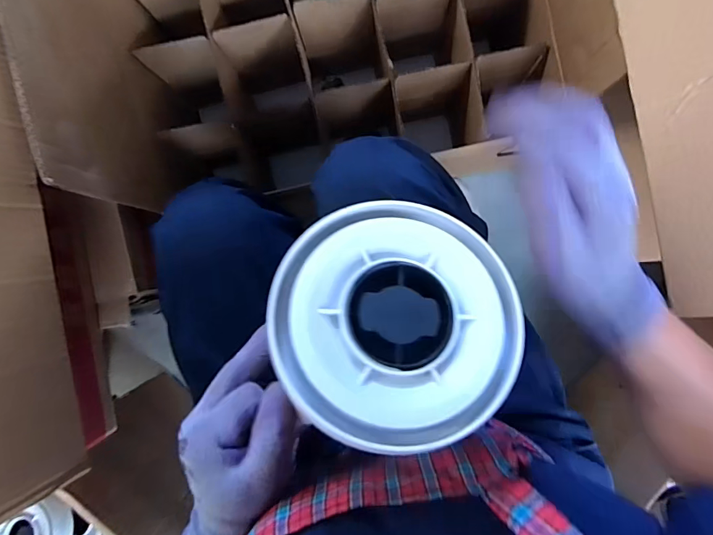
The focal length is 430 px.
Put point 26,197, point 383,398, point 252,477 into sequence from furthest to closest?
1. point 26,197
2. point 252,477
3. point 383,398

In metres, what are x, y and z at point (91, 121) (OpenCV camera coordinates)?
(-0.285, -0.158, 0.496)

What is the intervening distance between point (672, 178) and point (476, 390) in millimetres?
293

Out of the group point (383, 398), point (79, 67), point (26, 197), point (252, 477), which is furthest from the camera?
point (79, 67)

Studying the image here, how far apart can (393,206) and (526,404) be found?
33.5cm

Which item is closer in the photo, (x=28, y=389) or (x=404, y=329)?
(x=404, y=329)

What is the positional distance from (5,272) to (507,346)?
0.444 metres

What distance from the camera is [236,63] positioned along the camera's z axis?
26.29 inches

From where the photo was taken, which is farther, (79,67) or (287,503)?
(79,67)

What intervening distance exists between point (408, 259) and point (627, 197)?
136 mm

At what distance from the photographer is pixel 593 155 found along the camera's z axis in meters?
0.238

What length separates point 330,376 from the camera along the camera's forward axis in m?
0.214

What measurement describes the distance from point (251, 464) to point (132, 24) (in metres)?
0.668

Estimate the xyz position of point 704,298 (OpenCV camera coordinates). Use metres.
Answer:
(0.305, 0.027, 0.357)

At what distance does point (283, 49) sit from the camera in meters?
0.707

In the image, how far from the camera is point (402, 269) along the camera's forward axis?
23.8 cm

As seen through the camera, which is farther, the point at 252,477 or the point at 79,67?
the point at 79,67

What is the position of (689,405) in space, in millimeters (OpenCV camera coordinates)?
(246, 102, 301)

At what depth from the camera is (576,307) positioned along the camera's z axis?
10.87 inches

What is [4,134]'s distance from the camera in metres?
0.407

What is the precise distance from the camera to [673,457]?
312 millimetres

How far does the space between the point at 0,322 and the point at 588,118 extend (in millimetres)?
503

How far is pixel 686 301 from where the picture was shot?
364mm
